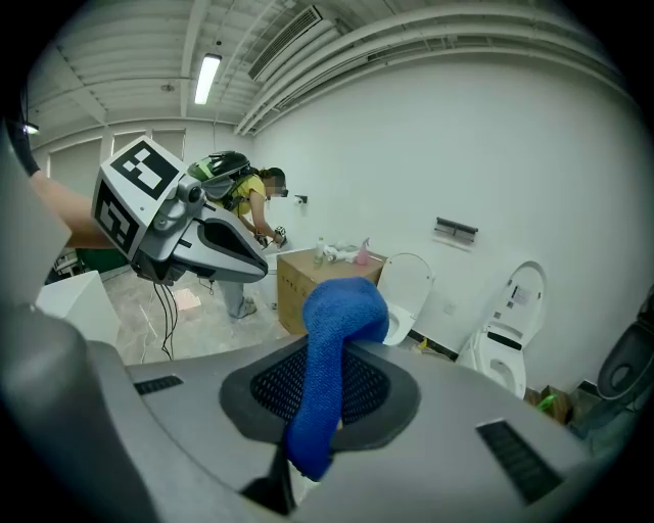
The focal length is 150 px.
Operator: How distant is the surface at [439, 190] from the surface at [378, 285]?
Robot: About 88.7 cm
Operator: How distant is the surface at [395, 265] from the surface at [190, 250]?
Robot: About 115.8 cm
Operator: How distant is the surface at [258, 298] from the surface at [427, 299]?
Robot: About 173.4 cm
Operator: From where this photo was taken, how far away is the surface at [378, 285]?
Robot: About 119.7 cm
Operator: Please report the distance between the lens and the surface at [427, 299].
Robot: About 120.2 cm
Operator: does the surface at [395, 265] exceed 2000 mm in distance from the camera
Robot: No
